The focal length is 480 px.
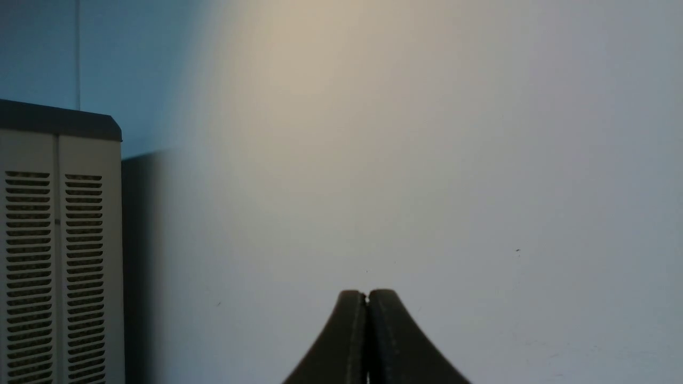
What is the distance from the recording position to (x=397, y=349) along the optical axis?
3.36 inches

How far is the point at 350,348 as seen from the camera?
0.086 meters

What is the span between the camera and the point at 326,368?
7.9 centimetres
